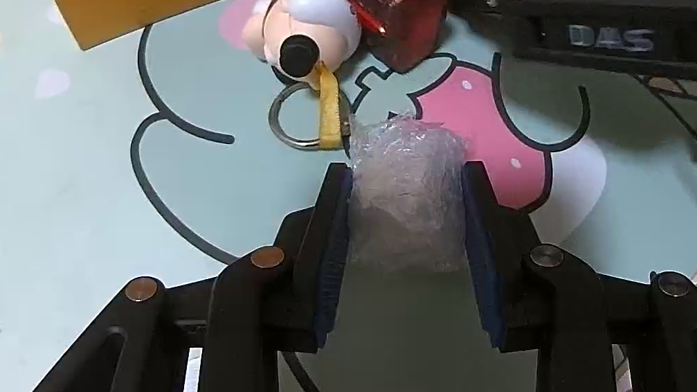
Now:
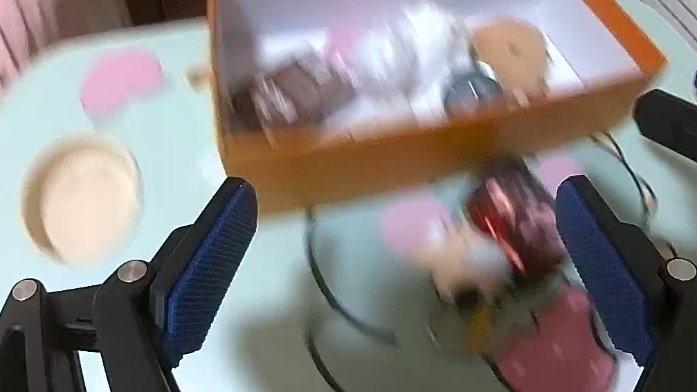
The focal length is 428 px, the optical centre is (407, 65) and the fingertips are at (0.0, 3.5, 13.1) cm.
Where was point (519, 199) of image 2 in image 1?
out of view
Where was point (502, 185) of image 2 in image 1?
out of view
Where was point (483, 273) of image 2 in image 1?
[312, 21]
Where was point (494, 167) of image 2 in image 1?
out of view
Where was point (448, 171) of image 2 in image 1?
out of view
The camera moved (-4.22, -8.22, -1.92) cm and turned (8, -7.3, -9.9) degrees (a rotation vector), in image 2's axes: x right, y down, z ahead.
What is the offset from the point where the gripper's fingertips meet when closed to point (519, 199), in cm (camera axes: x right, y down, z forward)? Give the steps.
In image 1: out of view, so can't triangulate
Depth by eye ~ 17.5 cm
Right of the camera ~ 4.9 cm
Down from the camera ~ 5.8 cm
Offset = (right, down, depth) - fingertips = (4.9, 5.8, 17.5) - (0.0, 3.5, 13.1) = (4.9, 2.3, 4.4) cm
If I closed now, would that point be between the fingertips? no
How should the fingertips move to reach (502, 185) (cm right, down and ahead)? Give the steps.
In image 1: out of view, so can't triangulate
Depth by eye ~ 18.2 cm
Right of the camera ~ 4.3 cm
Down from the camera ~ 5.4 cm
Offset = (right, down, depth) - fingertips = (4.3, 5.4, 18.2) - (0.0, 3.5, 13.1) = (4.3, 1.9, 5.1) cm
If I closed now, would that point be between the fingertips? no
